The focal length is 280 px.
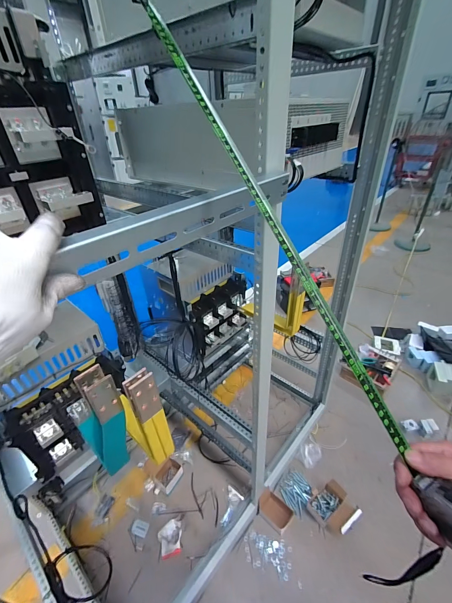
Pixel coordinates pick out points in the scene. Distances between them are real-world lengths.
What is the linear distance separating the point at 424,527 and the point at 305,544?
4.428ft

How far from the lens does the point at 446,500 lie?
244 millimetres

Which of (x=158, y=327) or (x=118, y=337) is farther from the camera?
(x=158, y=327)

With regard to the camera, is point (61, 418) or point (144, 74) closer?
point (144, 74)

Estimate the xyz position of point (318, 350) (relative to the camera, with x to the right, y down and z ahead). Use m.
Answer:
(0.526, 0.281, 1.587)

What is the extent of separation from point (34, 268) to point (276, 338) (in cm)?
216.8

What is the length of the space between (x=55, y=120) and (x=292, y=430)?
180.1 centimetres

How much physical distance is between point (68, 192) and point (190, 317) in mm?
647

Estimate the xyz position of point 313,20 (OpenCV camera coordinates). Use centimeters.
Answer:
(27.8, -89.0, 88.4)

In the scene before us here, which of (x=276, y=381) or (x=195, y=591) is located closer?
(x=195, y=591)

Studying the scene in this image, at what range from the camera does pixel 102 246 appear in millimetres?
290

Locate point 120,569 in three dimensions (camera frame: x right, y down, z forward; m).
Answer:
(-0.458, 1.166, 1.213)

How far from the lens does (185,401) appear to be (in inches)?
59.30

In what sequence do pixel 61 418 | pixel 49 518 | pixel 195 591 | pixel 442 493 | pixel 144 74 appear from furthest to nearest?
pixel 49 518 > pixel 195 591 > pixel 61 418 > pixel 144 74 > pixel 442 493

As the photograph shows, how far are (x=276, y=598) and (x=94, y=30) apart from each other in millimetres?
2071

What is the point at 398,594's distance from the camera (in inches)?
43.19

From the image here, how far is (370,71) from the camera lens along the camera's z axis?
2.968ft

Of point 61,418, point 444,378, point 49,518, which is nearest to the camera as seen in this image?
point 61,418

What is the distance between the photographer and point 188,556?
123.6 cm

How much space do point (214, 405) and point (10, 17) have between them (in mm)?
1219

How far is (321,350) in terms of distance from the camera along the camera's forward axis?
5.195 feet

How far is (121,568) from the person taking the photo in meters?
1.22

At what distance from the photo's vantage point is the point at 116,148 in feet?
3.13
